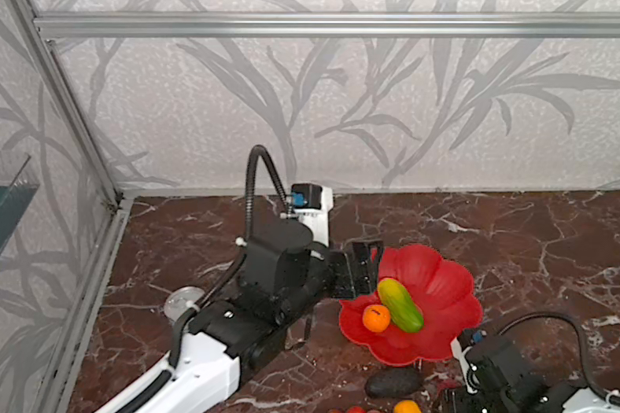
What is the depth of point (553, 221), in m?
1.198
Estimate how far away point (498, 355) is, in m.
0.715
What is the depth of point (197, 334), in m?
0.566
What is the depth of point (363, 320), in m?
1.004
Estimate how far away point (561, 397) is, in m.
0.665
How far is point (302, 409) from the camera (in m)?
0.933
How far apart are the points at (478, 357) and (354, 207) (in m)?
0.562
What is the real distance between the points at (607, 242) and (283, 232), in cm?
79.7
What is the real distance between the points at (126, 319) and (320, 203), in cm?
53.9
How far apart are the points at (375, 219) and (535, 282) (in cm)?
34.0
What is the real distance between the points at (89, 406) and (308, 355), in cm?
36.2
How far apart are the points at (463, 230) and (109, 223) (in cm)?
75.2
